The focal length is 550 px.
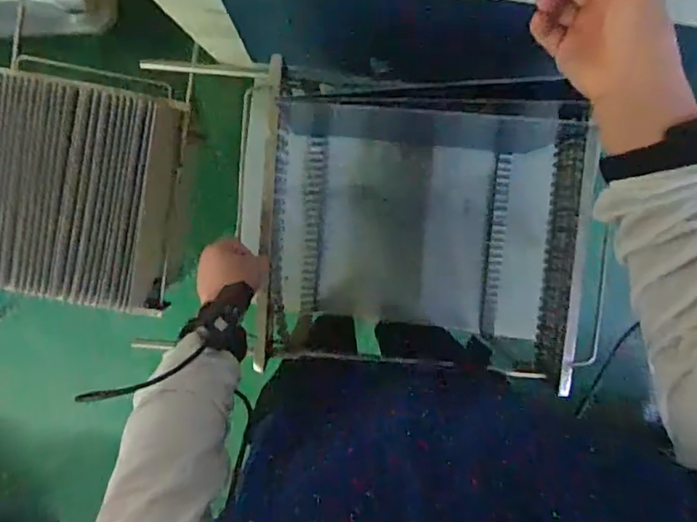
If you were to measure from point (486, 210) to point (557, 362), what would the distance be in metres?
0.324

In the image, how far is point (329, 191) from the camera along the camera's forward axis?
0.990 m

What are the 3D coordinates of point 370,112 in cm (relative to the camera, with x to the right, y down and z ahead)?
(3.8, -26.2, 95.8)

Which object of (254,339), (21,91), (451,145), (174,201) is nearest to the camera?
(254,339)

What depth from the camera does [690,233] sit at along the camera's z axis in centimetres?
39.4

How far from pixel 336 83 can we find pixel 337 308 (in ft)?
1.281

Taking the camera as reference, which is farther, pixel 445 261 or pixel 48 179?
pixel 48 179

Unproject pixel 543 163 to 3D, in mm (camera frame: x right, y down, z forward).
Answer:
(334, -168, 938)

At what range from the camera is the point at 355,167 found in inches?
38.94

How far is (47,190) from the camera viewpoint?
1.131 meters

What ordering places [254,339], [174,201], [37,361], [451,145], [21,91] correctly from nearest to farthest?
[254,339] → [451,145] → [21,91] → [174,201] → [37,361]

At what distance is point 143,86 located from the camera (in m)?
1.153

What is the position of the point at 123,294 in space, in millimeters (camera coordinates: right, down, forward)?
(-487, 73, 1178)

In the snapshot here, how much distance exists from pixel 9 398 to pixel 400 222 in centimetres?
122.3

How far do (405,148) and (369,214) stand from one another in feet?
0.439

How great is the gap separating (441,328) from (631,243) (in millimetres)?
554

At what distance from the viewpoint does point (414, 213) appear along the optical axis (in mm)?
999

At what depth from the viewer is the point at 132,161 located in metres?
1.146

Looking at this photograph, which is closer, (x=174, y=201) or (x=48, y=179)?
(x=48, y=179)

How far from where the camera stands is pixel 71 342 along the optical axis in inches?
61.08

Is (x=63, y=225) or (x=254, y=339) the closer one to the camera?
(x=254, y=339)

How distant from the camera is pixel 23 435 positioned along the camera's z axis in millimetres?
1537

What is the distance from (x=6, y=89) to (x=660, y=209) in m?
1.172
